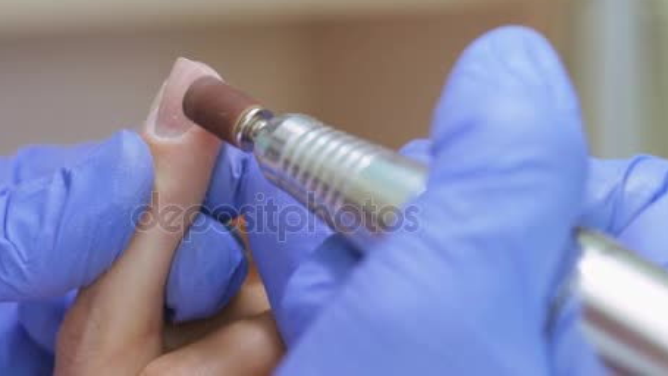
Question: depth of the brown sanding band bit near column 223, row 110
Answer: 0.259 m

Question: What is the true 3D distance from the spot at column 269, row 216 to the brown sanding band bit near column 223, row 110?
Answer: 0.028 m

Question: depth from camera for the spot at column 269, row 216
Answer: 0.279 m

Question: What's the length of the vector from the spot at column 483, row 144 to the spot at column 30, row 194?
Answer: 0.089 m

Question: I'd like the distance from the camera to the spot at column 385, row 229.
Answer: 0.231 m

Question: Now determine: the spot at column 30, row 194 or the spot at column 483, row 144, which is farther from the camera?
Answer: the spot at column 30, row 194

